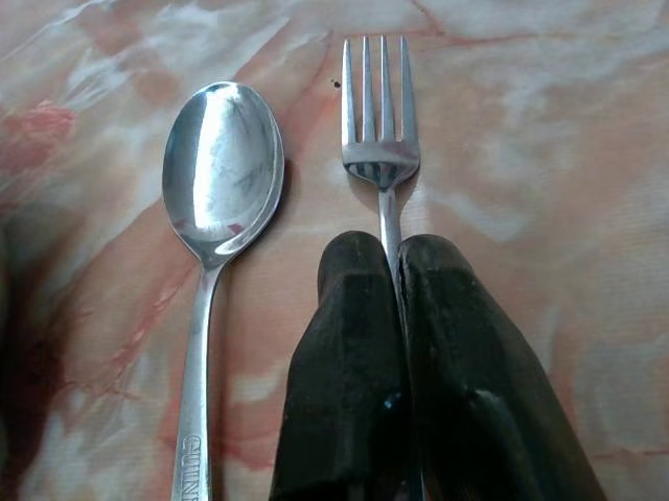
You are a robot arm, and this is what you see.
- Is the point at (646,377) nearer the camera than the point at (183,231) is? Yes or no?
- yes
- Is the point at (153,90) nearer the camera than the fork at (382,159) is? Yes or no?
- no
- I need the actual distance from the fork at (382,159) to the point at (183,231), not the on-screen one.
- about 0.059 meters
